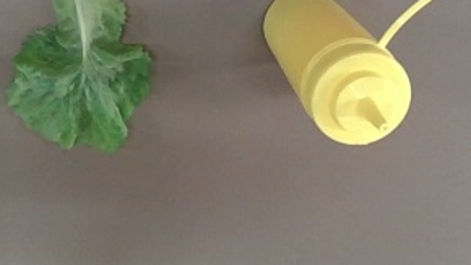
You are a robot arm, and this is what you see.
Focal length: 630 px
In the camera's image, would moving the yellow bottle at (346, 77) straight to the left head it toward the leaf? yes
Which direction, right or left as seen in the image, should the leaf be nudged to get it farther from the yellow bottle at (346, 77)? left
